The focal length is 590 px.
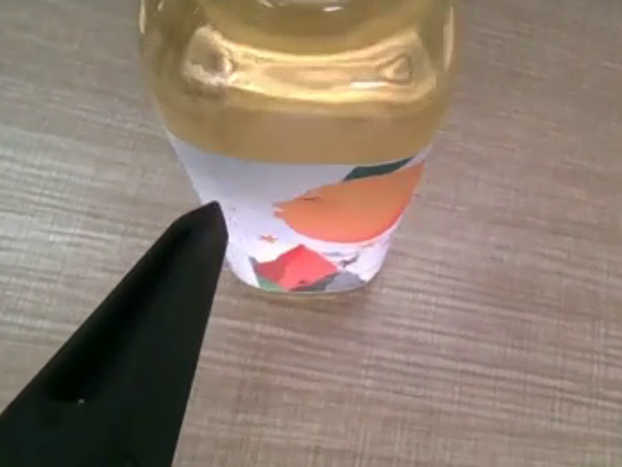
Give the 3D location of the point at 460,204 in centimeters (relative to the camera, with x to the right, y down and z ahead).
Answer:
(6.5, -1.3, 24.5)

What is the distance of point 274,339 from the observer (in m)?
0.228

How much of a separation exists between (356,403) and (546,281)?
3.74 inches

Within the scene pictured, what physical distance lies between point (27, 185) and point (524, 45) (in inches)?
8.82

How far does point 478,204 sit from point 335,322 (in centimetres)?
8.0

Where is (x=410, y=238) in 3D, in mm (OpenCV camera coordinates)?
(42, 2, 241)

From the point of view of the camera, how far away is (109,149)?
0.249 metres

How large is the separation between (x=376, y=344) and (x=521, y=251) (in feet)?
0.245

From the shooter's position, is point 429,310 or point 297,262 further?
point 429,310

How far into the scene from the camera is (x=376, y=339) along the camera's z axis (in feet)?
0.749

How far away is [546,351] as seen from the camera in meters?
0.228

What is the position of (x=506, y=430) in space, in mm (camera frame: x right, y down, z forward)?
(77, 77, 218)

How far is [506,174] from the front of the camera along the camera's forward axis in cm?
25.0

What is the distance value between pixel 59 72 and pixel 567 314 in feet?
0.766

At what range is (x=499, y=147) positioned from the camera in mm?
254

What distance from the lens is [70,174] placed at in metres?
0.246

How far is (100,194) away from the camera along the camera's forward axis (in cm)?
24.3

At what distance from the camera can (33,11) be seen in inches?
10.53

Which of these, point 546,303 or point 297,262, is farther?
point 546,303

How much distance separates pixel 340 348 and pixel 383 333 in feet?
0.058
